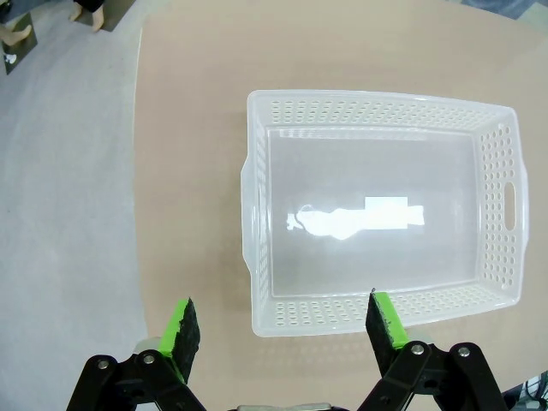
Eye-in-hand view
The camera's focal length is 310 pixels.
point (483,263) camera range ... 0.32 m
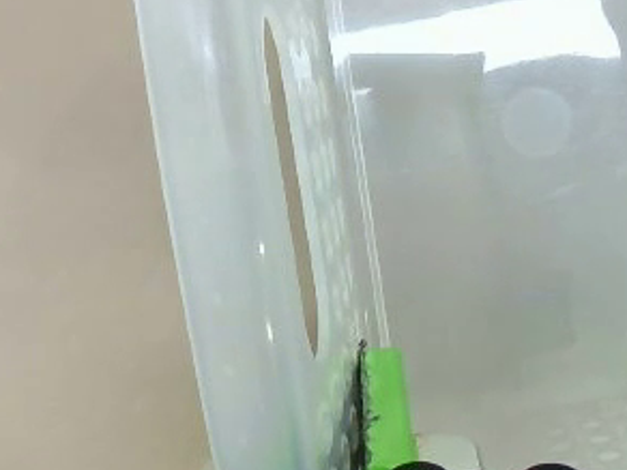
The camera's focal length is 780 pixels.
the white basket at (232,52) camera range ... 0.09 m
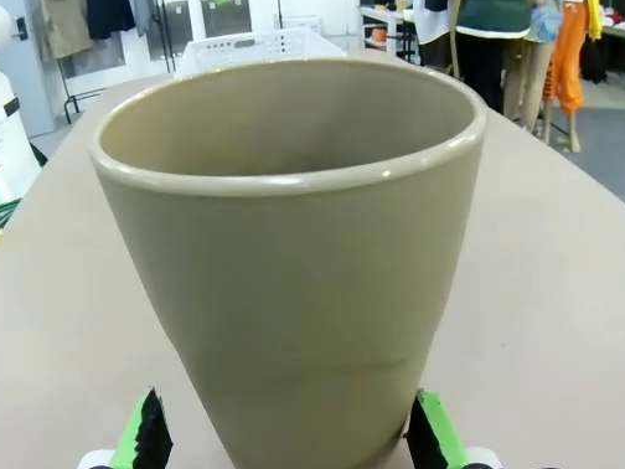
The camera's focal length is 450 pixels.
the tan tumbler at (288,266) camera range ... 0.07 m
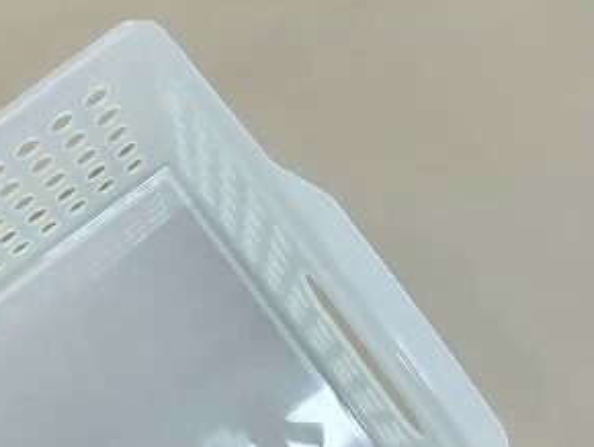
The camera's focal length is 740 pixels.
point (482,140) camera range ... 0.26 m
